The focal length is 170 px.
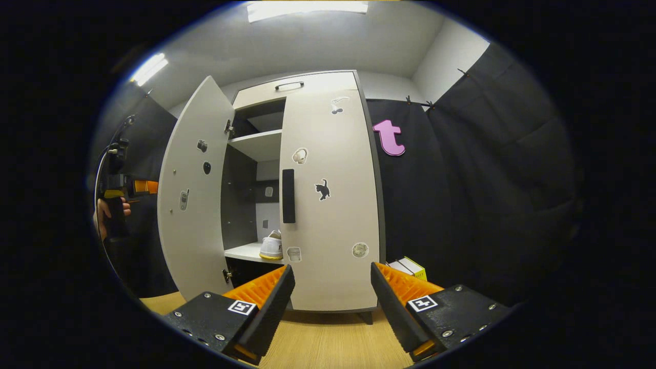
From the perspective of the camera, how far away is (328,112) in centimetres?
47.0

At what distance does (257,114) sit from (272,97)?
12.5cm

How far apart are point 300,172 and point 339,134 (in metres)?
0.169

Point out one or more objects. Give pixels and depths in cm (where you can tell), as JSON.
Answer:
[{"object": "wooden floor", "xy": [328, 343]}, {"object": "white shoe", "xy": [271, 247], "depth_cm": 43.7}, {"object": "pale shoe cabinet", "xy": [266, 95], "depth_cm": 52.7}]

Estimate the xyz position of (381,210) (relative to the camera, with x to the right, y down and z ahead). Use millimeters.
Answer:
(134, 65, 401)

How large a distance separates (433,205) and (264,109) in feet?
3.397

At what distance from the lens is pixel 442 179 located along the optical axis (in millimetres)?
836

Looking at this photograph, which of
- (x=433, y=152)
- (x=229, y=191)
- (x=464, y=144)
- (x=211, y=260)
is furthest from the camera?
(x=433, y=152)

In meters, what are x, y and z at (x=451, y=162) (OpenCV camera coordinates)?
(0.767, -0.183, 0.813)

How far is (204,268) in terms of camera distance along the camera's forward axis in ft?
1.075

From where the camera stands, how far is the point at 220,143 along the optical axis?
1.535 ft

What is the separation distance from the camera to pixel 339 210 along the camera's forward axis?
1.350 ft

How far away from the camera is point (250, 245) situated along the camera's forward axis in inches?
24.08

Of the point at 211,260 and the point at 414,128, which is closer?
the point at 211,260

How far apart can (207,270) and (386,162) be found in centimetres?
102.8

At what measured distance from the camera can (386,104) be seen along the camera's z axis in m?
1.010

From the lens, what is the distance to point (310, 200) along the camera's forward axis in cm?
42.3
